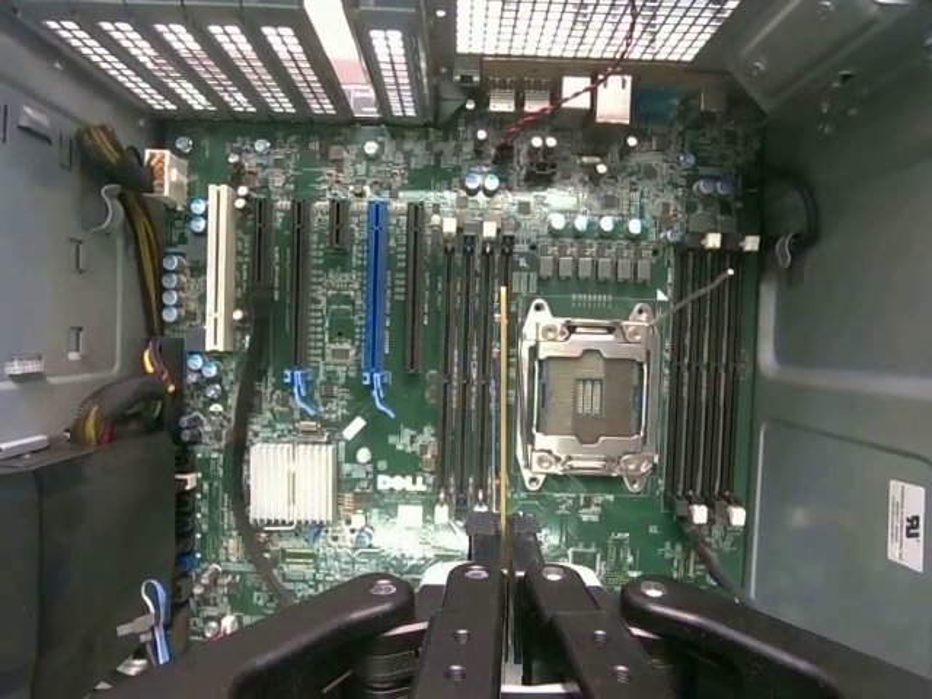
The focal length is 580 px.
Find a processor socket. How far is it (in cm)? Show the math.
Position in the image: (587, 372)
Edges: (585, 475), (590, 319)
Apparent size = sqrt((590 - 585)^2 + (475 - 319)^2) = 156 px
True size ≈ 8.4 cm
Distance = focal length * true size / apparent size = 580 * 8.4 / 156 = 31.2 cm
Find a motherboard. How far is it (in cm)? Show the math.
Position in the image: (532, 258)
Edges: (185, 380), (751, 354)
Apparent size = sqrt((751 - 185)^2 + (380 - 354)^2) = 567 px
True size ≈ 30.4 cm
Distance = focal length * true size / apparent size = 580 * 30.4 / 567 = 31.1 cm
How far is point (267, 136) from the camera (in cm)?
30.6
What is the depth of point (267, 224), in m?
0.301
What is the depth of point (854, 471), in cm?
23.6
